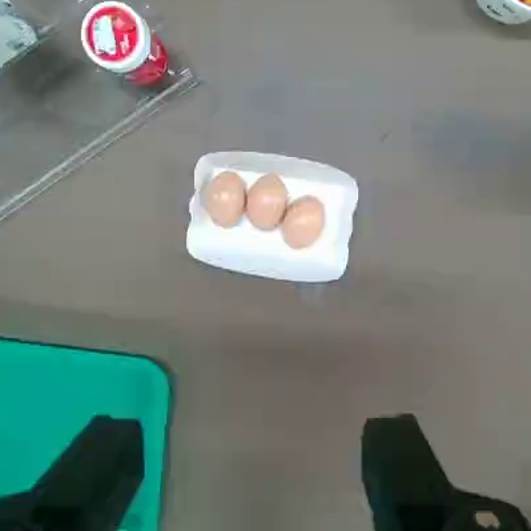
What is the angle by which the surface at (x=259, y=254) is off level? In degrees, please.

15

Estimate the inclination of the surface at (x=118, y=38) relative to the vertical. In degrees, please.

78

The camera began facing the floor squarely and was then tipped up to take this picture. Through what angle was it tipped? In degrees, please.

10

